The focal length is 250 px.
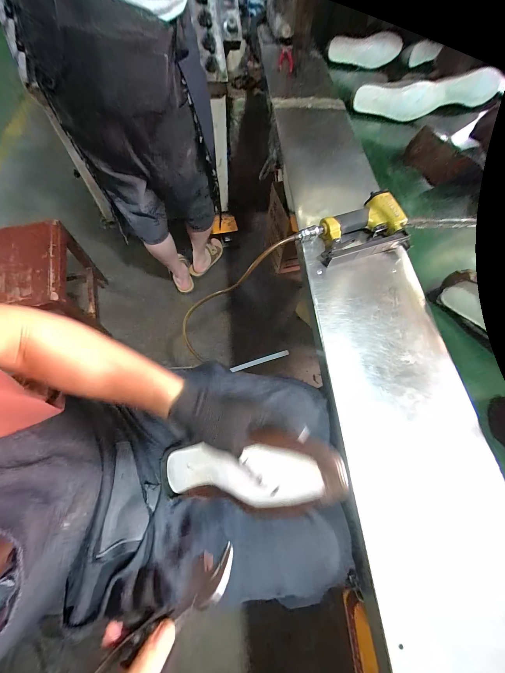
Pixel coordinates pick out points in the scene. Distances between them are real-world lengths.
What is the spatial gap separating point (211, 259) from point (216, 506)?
118.3 cm

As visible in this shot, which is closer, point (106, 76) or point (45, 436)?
point (45, 436)

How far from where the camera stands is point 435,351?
0.444 meters

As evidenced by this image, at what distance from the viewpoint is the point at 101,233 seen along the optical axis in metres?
1.350

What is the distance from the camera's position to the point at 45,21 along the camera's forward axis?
421mm

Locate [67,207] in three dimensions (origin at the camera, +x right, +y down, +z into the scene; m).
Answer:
(-1.078, -0.757, 1.459)

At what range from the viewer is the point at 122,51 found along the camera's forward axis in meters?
0.451

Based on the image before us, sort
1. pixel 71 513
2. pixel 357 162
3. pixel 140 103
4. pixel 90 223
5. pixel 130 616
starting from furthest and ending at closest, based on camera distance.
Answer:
pixel 90 223
pixel 357 162
pixel 140 103
pixel 71 513
pixel 130 616

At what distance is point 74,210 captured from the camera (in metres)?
1.417

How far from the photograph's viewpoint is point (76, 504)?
0.298 meters

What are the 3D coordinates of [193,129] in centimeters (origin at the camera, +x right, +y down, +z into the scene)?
(-14.5, -50.6, 61.0)

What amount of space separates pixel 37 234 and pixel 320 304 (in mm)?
1029

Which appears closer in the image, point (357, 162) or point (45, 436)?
point (45, 436)

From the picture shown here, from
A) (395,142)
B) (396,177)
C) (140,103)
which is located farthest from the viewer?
(395,142)

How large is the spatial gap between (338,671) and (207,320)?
128.7 centimetres

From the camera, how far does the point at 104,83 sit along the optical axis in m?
0.531

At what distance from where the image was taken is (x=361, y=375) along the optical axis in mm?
419

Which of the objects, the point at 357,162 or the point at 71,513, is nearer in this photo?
the point at 71,513

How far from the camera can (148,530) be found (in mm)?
334

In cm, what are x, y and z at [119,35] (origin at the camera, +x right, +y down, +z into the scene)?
(-22.3, -50.6, 41.9)

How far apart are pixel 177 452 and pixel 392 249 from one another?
0.568 metres

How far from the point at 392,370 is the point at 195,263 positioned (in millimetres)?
1049

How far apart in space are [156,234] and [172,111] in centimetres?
43.4
